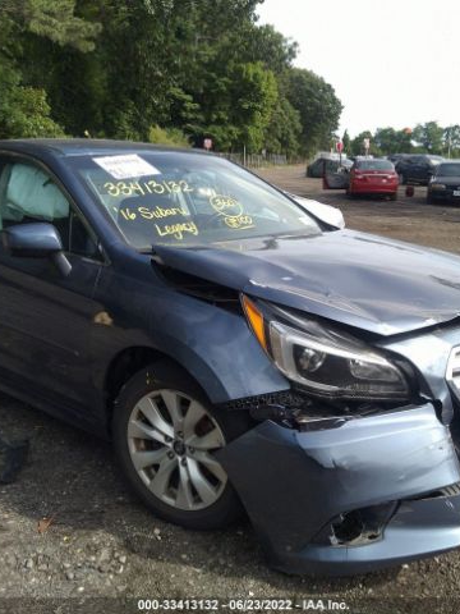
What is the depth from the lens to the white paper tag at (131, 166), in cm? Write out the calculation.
Opposite edges: (92, 159), (161, 173)
Real size across the line of sight: about 38.3 cm
Apparent size = sqrt((161 - 92)^2 + (173 - 159)^2) = 70 px
Focal length: about 650 px
Depth = focal length * real size / apparent size = 650 * 38.3 / 70 = 355.6 cm
